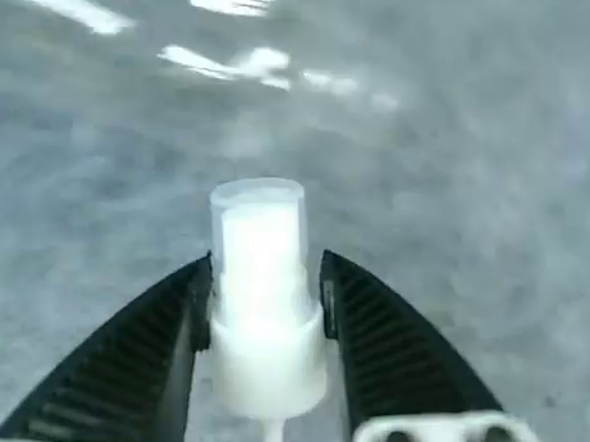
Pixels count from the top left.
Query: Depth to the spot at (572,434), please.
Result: 7.2 in.
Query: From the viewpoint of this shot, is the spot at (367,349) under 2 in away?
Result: No
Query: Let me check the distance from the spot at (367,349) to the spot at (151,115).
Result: My estimate is 2.8 in.
